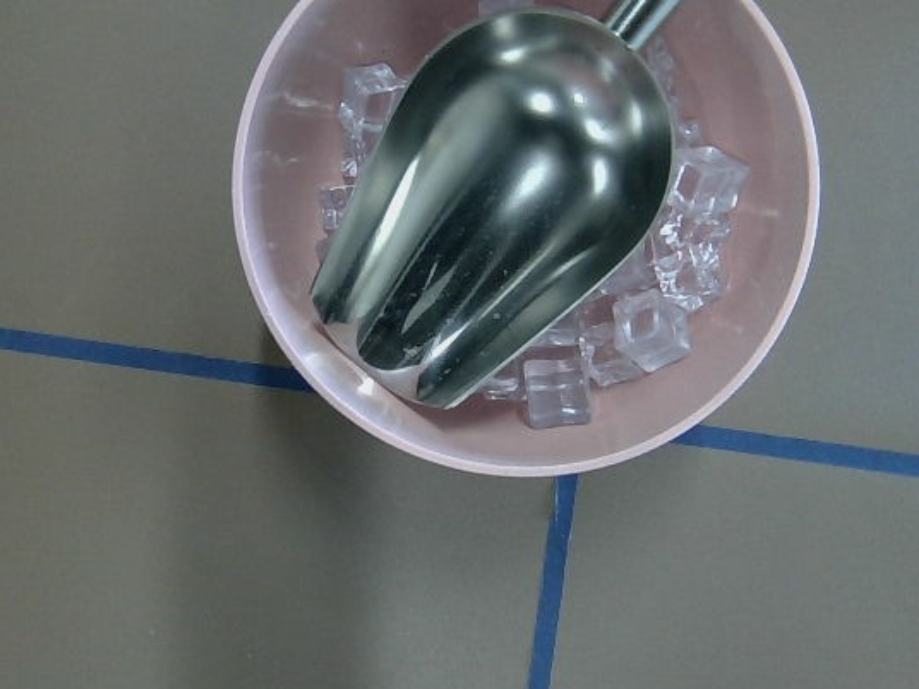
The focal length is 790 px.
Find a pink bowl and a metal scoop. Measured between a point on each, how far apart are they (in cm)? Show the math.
Pink bowl: at (388, 4), depth ≈ 30.5 cm
Metal scoop: at (515, 180), depth ≈ 28.1 cm
Gap across the image ≈ 8.6 cm
Depth gap = 30.5 - 28.1 = 2.4 cm
Distance = √(gap across the image² + depth gap²) = √(8.6² + 2.4²) = 8.9 cm
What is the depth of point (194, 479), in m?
0.370
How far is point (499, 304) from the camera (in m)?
0.293
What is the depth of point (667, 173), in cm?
27.1
